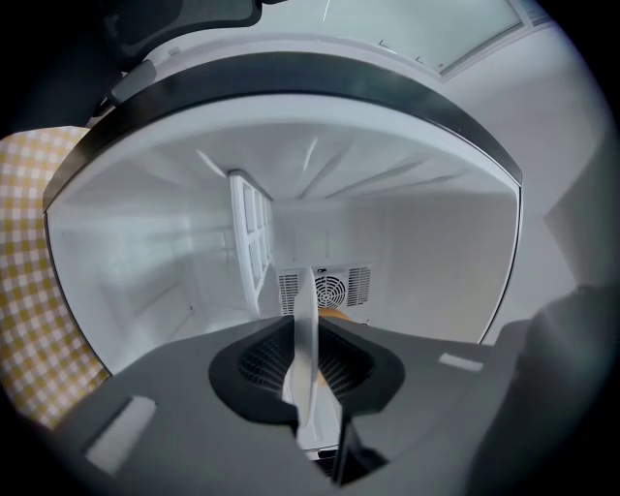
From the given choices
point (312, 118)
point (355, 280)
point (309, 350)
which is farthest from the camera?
point (355, 280)

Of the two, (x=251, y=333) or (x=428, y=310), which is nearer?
(x=251, y=333)

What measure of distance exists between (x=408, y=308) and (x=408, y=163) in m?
0.254

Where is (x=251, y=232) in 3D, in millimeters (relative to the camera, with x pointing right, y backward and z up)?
(-43, -103, 11)

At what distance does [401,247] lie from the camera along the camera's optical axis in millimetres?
231

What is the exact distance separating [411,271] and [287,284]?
0.216m

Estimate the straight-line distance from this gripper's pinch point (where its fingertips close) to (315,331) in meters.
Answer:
0.018

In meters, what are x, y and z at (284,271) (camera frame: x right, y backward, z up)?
(-0.044, -0.255, -0.045)

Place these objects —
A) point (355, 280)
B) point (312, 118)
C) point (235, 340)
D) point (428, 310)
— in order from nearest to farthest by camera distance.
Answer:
1. point (312, 118)
2. point (235, 340)
3. point (428, 310)
4. point (355, 280)

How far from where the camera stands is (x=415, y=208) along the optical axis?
0.187m

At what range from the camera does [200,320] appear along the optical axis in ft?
0.744

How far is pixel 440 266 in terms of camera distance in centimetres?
15.7

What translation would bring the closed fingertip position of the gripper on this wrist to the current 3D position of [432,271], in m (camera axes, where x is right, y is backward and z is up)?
(0.167, -0.060, 0.018)

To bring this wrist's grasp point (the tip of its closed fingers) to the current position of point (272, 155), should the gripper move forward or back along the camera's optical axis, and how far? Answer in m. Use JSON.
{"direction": "back", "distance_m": 0.057}

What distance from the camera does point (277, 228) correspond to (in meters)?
0.236

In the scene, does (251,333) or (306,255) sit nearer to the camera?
(251,333)

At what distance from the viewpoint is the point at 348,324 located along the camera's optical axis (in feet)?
0.289

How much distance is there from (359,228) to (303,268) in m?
0.126

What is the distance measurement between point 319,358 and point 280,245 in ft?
0.599

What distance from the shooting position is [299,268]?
25.8cm

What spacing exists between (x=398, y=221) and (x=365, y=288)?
0.482 feet

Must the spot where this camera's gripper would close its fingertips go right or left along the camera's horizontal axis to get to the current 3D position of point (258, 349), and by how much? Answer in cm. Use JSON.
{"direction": "left", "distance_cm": 3.5}

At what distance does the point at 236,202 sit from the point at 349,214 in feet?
0.698

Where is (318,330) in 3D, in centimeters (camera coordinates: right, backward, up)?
(0.6, -9.4, -5.9)

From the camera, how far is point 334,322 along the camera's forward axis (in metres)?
0.092

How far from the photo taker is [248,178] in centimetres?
7.7

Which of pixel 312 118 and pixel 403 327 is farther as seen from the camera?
pixel 403 327
